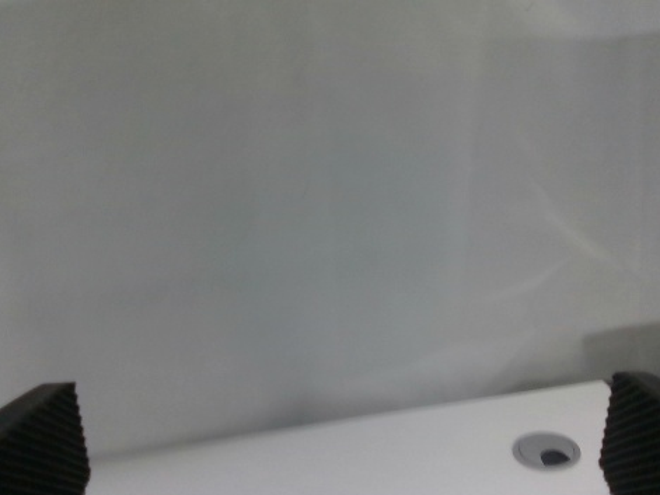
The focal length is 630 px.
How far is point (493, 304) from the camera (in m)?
0.661
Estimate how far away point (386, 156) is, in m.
0.594
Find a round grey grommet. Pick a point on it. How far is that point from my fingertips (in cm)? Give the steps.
Where the fingertips would meet: at (362, 420), depth ≈ 11.9 cm
Round grey grommet: at (545, 450), depth ≈ 55.9 cm
Ahead = object depth - fingertip depth = 55.9 - 11.9 = 44.0 cm
Right of the fingertips ≈ 18.5 cm
Down from the fingertips ≈ 14.3 cm
Distance = √(ahead² + right² + down²) = √(44.0² + 18.5² + 14.3²) = 49.8 cm
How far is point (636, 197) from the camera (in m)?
0.653
